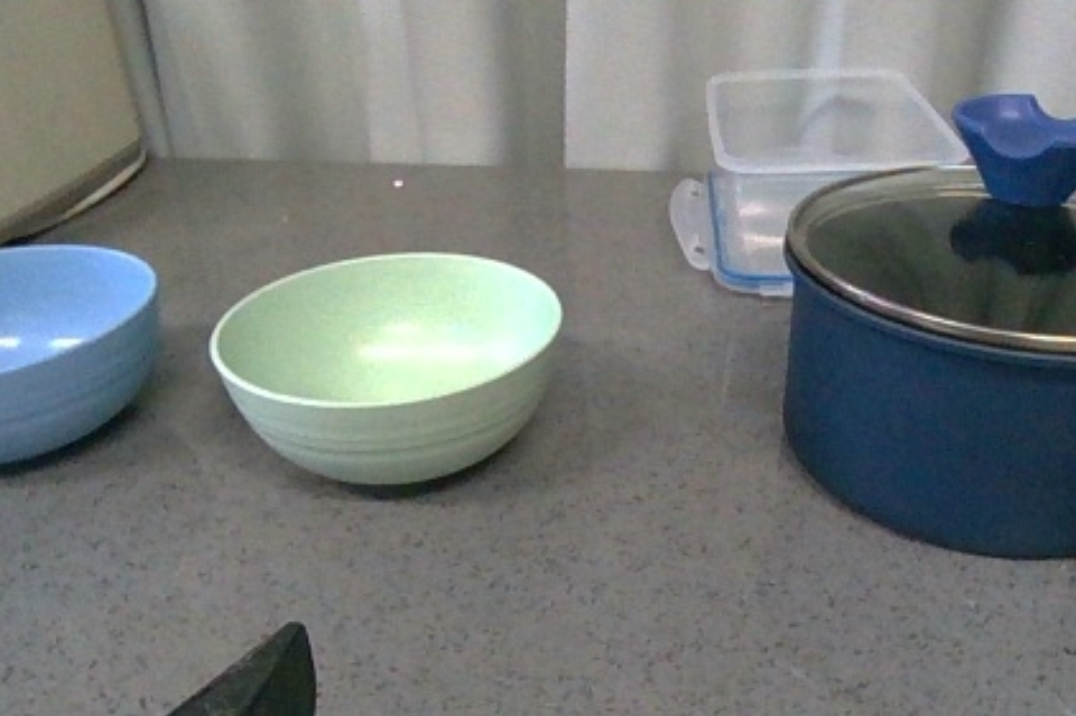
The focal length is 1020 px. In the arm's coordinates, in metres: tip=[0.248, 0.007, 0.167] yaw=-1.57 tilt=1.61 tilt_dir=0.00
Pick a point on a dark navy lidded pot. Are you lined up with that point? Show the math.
Dark navy lidded pot: pixel (1023, 360)
Where the gripper would land if lowered vertically: below the picture
Offset right in the picture ~ 0.109 m
Offset up in the picture ~ 0.202 m
Picture right, in the arm's axes = (cos(yaw), sin(yaw)) = (cos(-1.57), sin(-1.57)) = (0.001, -1.000)
Picture up, in the arm's axes = (-sin(yaw), cos(yaw)) = (1.000, 0.001)
Move = offset right * picture right + offset up * picture up = 0.109 * (0.001, -1.000) + 0.202 * (1.000, 0.001) = (0.202, -0.109) m
Target = tip + move = (0.248, 0.007) + (0.202, -0.109) = (0.450, -0.102) m
Distance to move = sqrt(0.202**2 + (-0.109)**2) = 0.230 m
Lined up (within 0.02 m)? 0.230 >= 0.02, so no
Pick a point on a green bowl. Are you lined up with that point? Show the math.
Green bowl: pixel (388, 360)
Where the gripper would land if lowered vertically: below the picture
Offset right in the picture ~ -0.117 m
Offset up in the picture ~ 0.329 m
Picture right, in the arm's axes = (cos(yaw), sin(yaw)) = (cos(-1.57), sin(-1.57)) = (0.001, -1.000)
Picture up, in the arm's axes = (-sin(yaw), cos(yaw)) = (1.000, 0.001)
Move = offset right * picture right + offset up * picture up = -0.117 * (0.001, -1.000) + 0.329 * (1.000, 0.001) = (0.329, 0.117) m
Target = tip + move = (0.248, 0.007) + (0.329, 0.117) = (0.577, 0.124) m
Distance to move = sqrt(0.329**2 + 0.117**2) = 0.349 m
Lined up (within 0.02 m)? 0.349 >= 0.02, so no
